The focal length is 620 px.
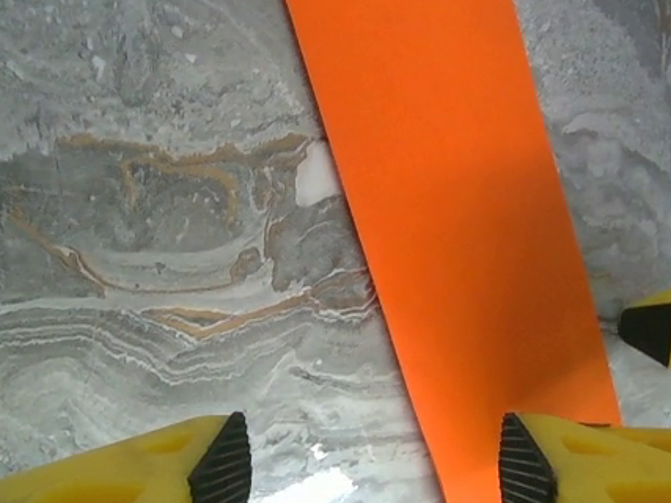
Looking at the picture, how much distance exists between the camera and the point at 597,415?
240 millimetres

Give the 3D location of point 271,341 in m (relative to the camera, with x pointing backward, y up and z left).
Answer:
(-0.166, -0.024, 0.017)

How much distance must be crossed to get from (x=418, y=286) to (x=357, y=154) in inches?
1.78

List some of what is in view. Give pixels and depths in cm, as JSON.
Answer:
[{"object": "marble table", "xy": [60, 153], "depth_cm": 13.8}]

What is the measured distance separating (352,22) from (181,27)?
0.051 m

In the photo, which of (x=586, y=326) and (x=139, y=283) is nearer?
(x=139, y=283)

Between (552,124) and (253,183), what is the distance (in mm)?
125

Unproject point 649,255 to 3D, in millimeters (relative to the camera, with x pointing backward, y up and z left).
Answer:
(-262, -2, -137)

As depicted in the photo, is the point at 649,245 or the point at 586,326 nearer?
the point at 586,326

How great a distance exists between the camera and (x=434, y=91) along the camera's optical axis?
0.193 meters

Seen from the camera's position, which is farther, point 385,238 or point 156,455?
point 385,238

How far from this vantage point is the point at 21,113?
13.3cm

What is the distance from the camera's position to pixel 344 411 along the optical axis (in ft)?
0.588

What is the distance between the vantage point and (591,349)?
23.8 cm

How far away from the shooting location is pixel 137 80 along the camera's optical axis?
0.478 ft

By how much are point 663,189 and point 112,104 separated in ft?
0.773

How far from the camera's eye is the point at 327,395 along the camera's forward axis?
176 mm

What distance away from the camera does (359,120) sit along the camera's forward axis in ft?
0.586
